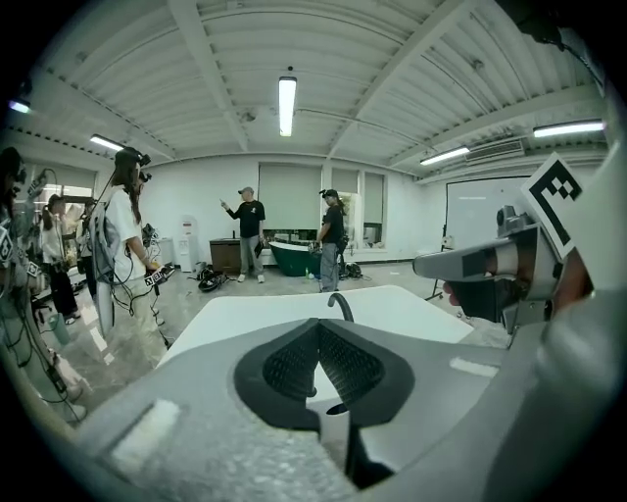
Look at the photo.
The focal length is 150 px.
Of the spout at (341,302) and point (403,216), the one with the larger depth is point (403,216).
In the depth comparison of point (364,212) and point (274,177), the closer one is point (274,177).
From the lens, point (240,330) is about 84 centimeters away.
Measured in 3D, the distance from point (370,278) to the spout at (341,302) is 255 centimeters.
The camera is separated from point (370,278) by 268 centimeters.
